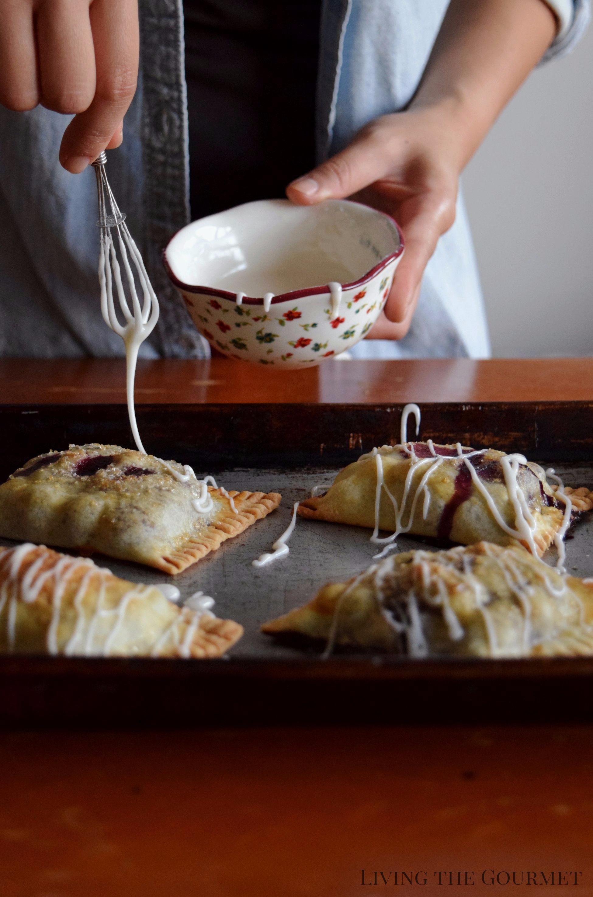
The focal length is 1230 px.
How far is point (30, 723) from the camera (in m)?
0.440
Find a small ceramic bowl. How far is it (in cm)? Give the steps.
Pixel: (285, 278)
Edge pixels: (178, 287), (397, 265)
Span in pixels = sqrt((397 - 178)^2 + (287 - 265)^2) = 220 px
Actual span: about 11.2 cm
Distance from the camera = focal length * actual span / span in pixels = 1230 * 11.2 / 220 = 62.6 cm
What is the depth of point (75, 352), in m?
0.773
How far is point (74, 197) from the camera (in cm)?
71.8
